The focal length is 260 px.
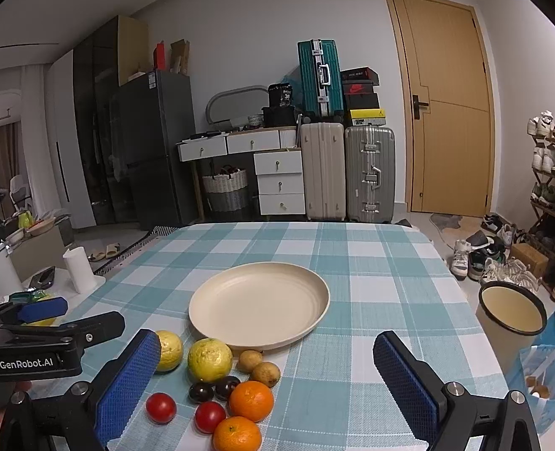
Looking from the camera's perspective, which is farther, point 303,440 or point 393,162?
point 393,162

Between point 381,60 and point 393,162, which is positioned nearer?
point 393,162

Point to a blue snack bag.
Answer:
(550, 370)

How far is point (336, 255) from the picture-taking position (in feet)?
1.634

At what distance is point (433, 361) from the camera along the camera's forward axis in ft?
0.739

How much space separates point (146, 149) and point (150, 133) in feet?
0.486

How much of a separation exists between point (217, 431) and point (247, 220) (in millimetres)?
1930

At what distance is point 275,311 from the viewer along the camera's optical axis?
0.345m

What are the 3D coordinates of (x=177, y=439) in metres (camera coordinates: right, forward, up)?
(-0.092, 0.163, -0.193)

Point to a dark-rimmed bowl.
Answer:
(512, 307)

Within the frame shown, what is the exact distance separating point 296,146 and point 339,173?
1.168 feet

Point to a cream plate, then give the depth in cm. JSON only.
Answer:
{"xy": [259, 303], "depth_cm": 36.4}

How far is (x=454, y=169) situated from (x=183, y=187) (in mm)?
2392

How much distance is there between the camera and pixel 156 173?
1996mm

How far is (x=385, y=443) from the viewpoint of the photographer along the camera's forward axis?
0.148 meters

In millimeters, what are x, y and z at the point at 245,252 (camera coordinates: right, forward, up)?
(-69, 548, -57)

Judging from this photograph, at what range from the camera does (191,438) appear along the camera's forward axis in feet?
0.546

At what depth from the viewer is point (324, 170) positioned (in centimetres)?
174.2

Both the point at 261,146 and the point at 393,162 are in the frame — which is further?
the point at 261,146

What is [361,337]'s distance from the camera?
11.16 inches
